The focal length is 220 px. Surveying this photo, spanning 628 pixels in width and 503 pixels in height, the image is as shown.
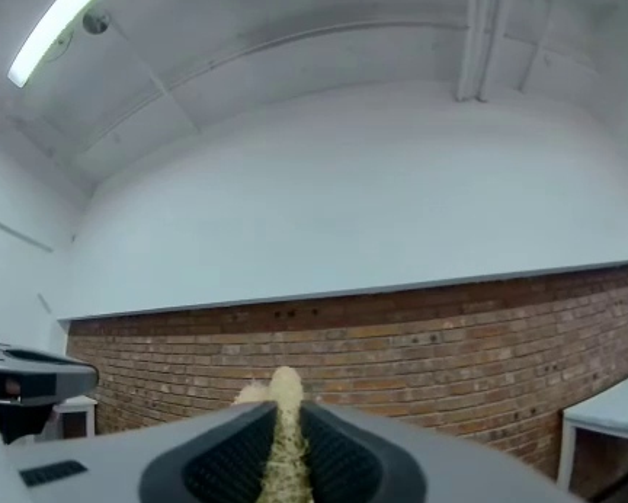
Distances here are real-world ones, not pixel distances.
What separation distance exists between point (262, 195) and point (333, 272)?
24.67 inches

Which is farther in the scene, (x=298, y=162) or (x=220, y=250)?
(x=298, y=162)

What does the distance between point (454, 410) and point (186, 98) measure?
8.836 feet

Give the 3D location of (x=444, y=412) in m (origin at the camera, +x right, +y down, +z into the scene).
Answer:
(0.581, 0.655, 0.720)

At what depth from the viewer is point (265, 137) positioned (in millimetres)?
1492

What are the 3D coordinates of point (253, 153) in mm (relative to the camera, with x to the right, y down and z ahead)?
(-395, -677, 1433)

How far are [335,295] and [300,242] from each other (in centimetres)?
30.6

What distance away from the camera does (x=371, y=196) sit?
3.624 ft

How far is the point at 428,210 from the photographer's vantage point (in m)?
1.023

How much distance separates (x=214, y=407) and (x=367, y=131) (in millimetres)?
1816

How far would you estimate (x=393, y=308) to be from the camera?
0.971m

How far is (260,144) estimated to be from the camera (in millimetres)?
1462

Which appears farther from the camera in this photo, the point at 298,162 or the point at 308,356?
the point at 298,162

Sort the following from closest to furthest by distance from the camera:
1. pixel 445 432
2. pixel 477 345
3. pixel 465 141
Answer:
1. pixel 445 432
2. pixel 477 345
3. pixel 465 141

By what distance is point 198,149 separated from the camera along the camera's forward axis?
1637 mm

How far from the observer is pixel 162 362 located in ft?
3.329

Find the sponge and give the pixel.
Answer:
(281, 476)

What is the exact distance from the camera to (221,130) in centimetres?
168.6
